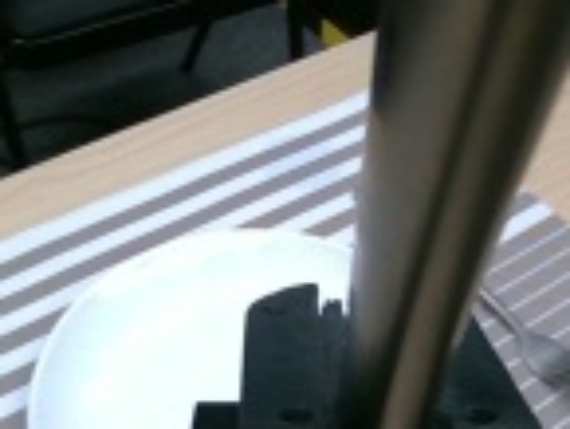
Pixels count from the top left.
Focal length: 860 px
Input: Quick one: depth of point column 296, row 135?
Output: approx. 21 inches
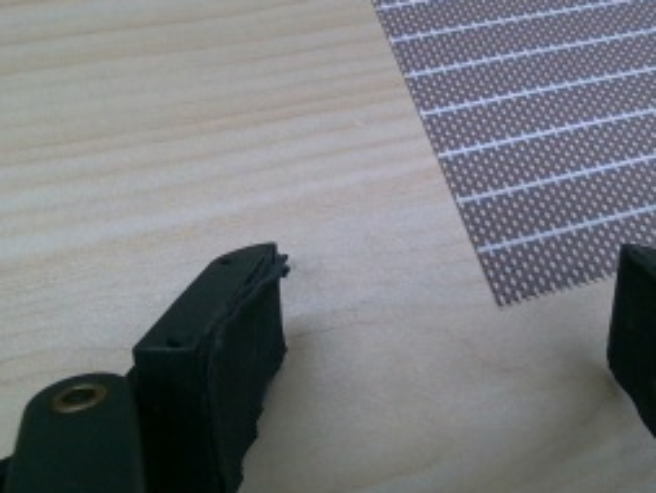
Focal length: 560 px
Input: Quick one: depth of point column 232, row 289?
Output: approx. 3 inches
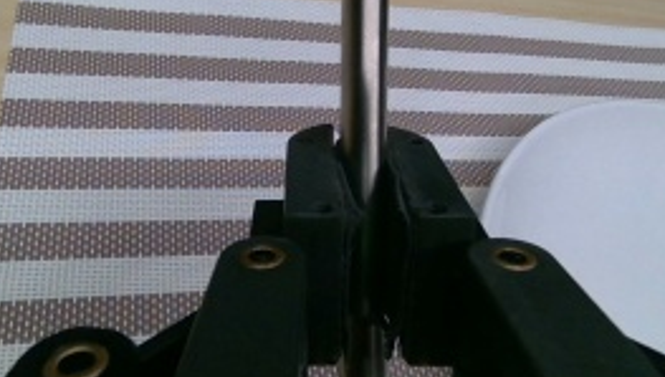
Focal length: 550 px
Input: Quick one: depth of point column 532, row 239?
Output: approx. 7 inches
